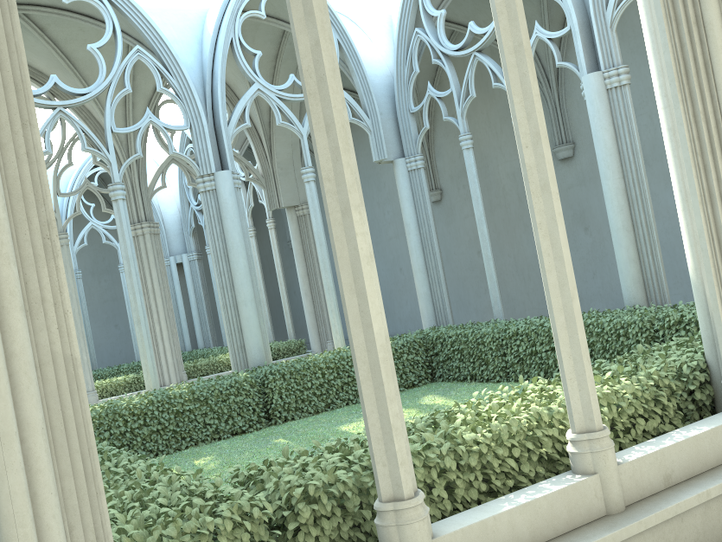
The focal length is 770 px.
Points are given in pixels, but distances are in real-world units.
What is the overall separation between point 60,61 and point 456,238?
34.2 feet

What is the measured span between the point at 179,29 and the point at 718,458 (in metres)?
11.3

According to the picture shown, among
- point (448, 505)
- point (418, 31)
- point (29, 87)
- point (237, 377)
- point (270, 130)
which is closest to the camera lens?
point (29, 87)

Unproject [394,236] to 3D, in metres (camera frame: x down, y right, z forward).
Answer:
(-0.99, 0.98, 22.44)

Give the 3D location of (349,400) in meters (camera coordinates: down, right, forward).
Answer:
(2.04, -0.18, 12.06)

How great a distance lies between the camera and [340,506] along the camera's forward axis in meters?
3.96

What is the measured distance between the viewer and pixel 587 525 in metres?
4.03

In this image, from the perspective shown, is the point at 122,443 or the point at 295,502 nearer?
the point at 295,502

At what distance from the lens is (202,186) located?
1218 centimetres

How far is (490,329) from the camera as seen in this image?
1164 cm

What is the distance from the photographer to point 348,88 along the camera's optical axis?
831 inches

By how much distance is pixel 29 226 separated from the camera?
2796 mm

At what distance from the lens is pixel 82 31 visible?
14.4 metres

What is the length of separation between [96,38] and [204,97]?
11.9 feet

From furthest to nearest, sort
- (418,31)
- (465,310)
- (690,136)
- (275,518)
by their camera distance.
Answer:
1. (465,310)
2. (418,31)
3. (690,136)
4. (275,518)

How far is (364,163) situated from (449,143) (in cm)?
403

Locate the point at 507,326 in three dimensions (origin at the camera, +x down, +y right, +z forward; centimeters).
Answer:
(81, 212, 1119)

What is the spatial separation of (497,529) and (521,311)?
15.0m

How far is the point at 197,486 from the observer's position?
424cm

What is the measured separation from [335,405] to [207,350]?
11.0m

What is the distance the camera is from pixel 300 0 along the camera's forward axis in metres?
3.59

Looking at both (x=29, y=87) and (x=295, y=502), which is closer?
(x=29, y=87)

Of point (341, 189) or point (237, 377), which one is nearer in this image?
point (341, 189)
